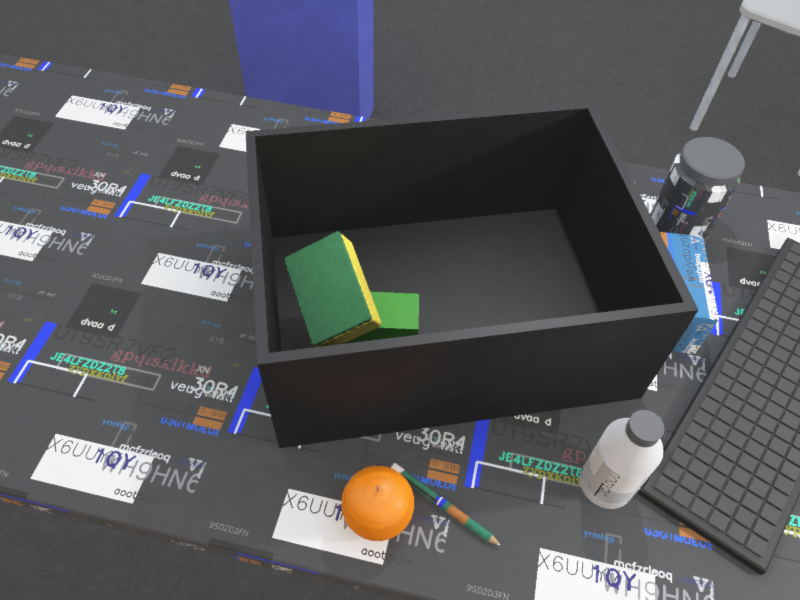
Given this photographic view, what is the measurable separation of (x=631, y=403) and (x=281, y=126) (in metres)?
0.622

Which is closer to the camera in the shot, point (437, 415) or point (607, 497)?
point (607, 497)

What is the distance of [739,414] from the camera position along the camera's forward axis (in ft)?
2.469

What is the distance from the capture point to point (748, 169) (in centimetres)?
233.3

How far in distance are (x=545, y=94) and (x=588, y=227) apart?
1842mm

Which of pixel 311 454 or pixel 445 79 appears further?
pixel 445 79

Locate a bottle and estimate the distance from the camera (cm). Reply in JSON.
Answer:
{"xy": [623, 459], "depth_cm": 62.6}

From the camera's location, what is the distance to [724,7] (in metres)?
2.914

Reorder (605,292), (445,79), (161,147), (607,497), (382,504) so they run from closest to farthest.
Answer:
(382,504) < (607,497) < (605,292) < (161,147) < (445,79)

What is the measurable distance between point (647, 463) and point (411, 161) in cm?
42.6

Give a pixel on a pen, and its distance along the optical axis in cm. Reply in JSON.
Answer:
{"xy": [446, 506], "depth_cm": 68.9}

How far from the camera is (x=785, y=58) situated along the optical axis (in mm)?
2713

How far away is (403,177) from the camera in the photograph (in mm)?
847

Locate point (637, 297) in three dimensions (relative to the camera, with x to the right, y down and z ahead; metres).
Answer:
(0.250, -0.003, 0.736)

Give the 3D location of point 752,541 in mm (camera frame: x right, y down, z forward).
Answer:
(338, 231, 669)

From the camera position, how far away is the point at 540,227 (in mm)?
920

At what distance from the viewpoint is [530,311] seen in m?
0.839

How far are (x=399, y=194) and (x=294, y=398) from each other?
328 millimetres

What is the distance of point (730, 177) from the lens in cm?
79.5
